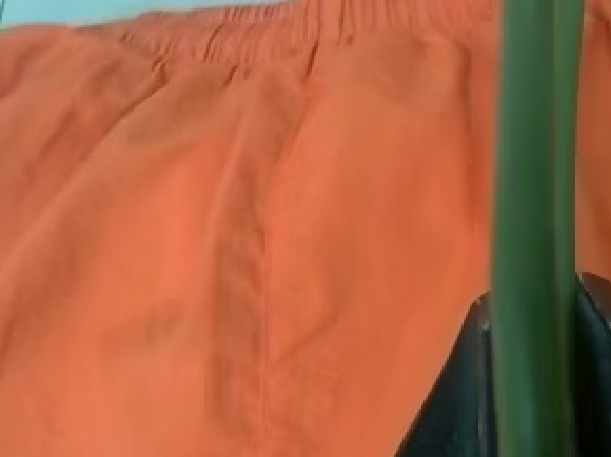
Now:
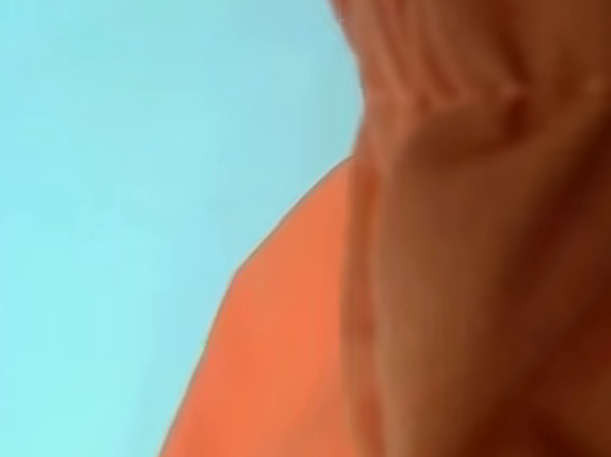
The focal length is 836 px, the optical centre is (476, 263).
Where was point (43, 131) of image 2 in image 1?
hidden
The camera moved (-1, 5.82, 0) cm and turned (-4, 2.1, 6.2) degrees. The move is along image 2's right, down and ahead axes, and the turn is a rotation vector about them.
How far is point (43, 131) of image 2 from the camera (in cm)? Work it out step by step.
Match in image 1: hidden, so can't triangulate
Depth by eye ~ 29.3 cm
